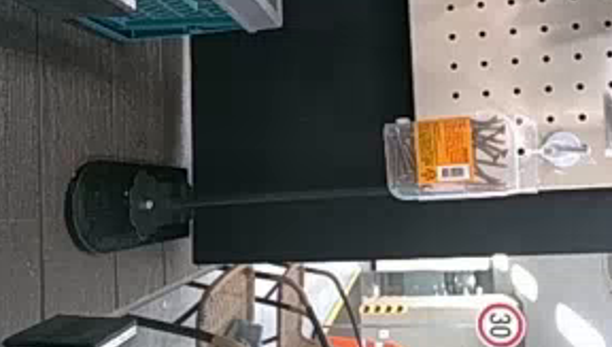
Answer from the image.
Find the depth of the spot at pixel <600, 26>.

about 0.408 m

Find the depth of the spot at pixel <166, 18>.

about 0.403 m

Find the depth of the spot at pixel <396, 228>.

about 0.501 m

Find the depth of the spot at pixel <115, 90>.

about 0.432 m

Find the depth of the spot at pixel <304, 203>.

about 0.529 m

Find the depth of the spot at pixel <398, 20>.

about 0.498 m

